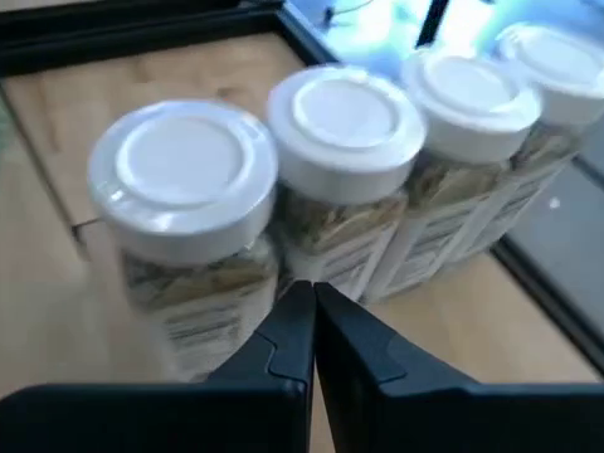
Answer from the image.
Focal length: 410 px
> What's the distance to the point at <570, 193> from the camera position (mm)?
About 1514 millimetres.
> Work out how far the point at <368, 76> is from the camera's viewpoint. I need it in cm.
About 12 centimetres.
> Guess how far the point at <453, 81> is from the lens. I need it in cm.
About 13 centimetres.
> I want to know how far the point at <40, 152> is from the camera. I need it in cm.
About 29 centimetres.
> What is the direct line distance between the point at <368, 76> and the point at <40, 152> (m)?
About 0.27 metres.
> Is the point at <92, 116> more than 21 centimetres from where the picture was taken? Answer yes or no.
Yes.
